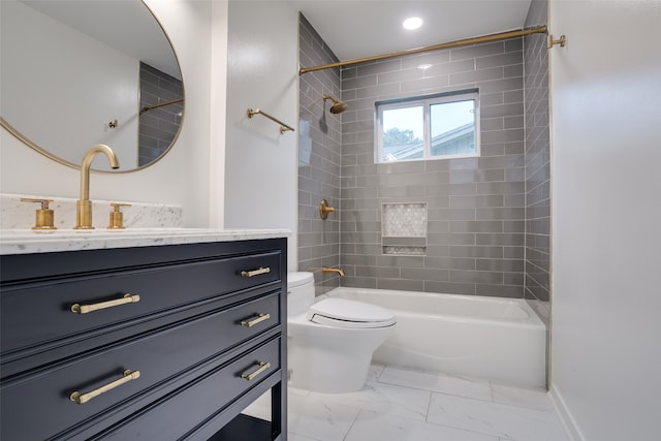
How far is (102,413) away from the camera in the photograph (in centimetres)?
68

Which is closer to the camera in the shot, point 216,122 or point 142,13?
point 142,13

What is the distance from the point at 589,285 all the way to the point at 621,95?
2.47ft

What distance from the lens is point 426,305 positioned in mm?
3018

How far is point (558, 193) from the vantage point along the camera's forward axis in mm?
1867

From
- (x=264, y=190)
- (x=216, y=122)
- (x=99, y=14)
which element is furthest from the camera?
(x=264, y=190)

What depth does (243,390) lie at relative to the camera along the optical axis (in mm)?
1098

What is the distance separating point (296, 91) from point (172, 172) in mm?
1346

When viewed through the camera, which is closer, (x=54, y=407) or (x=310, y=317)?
(x=54, y=407)

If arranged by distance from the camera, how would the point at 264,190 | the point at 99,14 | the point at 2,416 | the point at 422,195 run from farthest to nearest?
the point at 422,195 > the point at 264,190 > the point at 99,14 > the point at 2,416

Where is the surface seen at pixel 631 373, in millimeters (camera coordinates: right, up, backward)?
(927, -470, -1044)

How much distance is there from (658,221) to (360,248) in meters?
2.54

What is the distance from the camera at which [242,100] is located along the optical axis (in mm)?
1983

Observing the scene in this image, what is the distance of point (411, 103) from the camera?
131 inches

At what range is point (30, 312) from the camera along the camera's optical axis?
1.90ft

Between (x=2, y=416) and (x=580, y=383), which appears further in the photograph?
(x=580, y=383)

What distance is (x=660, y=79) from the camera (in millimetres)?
906

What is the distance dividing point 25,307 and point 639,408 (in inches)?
60.9

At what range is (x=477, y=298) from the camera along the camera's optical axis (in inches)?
113

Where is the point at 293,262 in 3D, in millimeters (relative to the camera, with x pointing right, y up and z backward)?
(-271, -313, -2506)

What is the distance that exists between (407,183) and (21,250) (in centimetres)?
297

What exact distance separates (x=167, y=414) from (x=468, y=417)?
5.10ft

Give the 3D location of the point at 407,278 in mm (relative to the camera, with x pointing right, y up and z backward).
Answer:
(726, -546, -3199)
